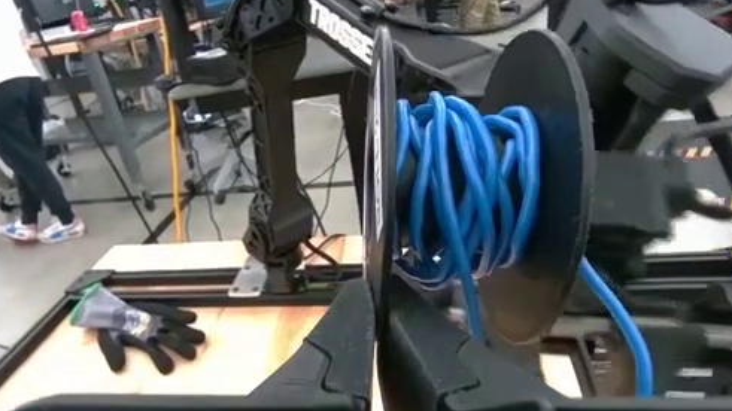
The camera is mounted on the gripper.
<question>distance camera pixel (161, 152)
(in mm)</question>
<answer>3164 mm.</answer>
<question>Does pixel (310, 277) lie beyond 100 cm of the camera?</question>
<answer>No.</answer>
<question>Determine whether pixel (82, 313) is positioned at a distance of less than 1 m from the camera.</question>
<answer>Yes.</answer>
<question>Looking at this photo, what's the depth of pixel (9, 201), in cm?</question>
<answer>299 cm.</answer>
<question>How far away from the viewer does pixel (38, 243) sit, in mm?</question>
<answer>2581 mm.</answer>
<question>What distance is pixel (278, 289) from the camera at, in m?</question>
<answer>0.69 m.</answer>
